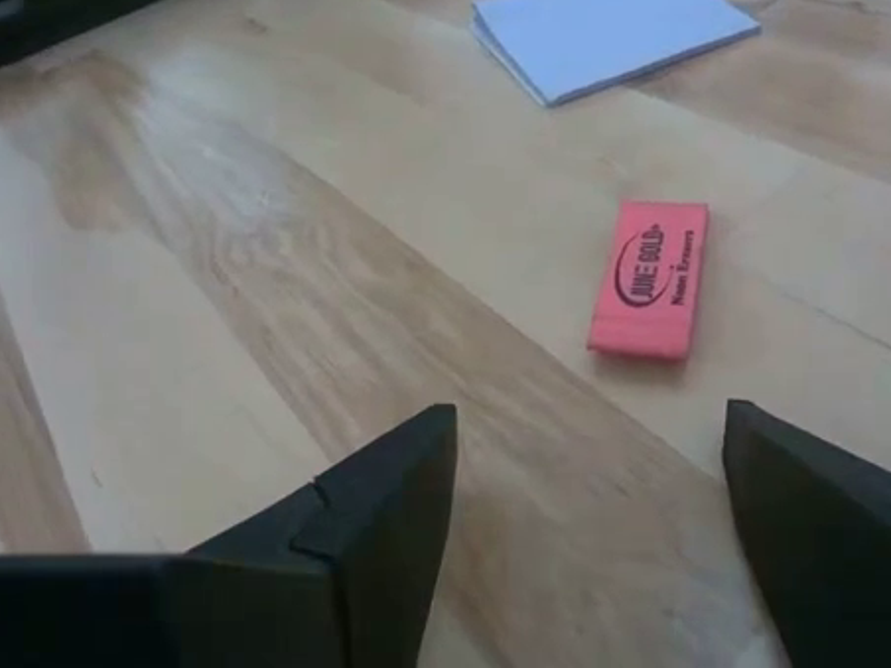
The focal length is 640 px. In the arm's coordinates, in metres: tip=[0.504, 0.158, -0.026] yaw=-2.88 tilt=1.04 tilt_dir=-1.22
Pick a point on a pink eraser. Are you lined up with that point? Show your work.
Pink eraser: pixel (649, 294)
Where the gripper would land, going straight down: (592, 425)
Error right in the picture ≈ 0.012 m
Error up in the picture ≈ 0.023 m
Picture right, in the arm's axes = (cos(yaw), sin(yaw)) = (cos(-2.88), sin(-2.88)) = (-0.966, -0.259)
Picture up, in the arm's axes = (-sin(yaw), cos(yaw)) = (0.259, -0.966)
Move = error right × picture right + error up × picture up = 0.012 × (-0.966, -0.259) + 0.023 × (0.259, -0.966) = (-0.006, -0.025) m
New position = tip + move = (0.504, 0.158) + (-0.006, -0.025) = (0.498, 0.133) m
Length of the move = √((-0.006)² + (-0.025)²) = 0.026 m
Lined up (within 0.02 m)? 0.026 ≥ 0.02, so no
